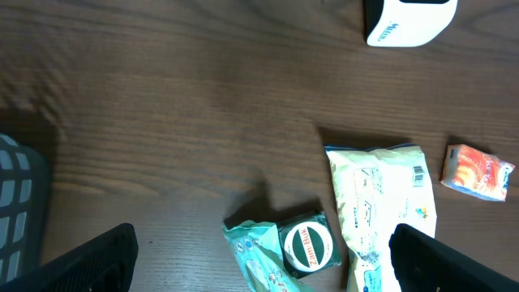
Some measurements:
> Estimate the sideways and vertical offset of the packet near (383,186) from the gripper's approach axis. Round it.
Right by 13 cm, down by 9 cm.
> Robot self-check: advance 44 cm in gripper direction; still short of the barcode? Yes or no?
No.
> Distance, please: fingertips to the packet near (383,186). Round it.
Roughly 22 cm.
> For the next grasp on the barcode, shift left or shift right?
Right.
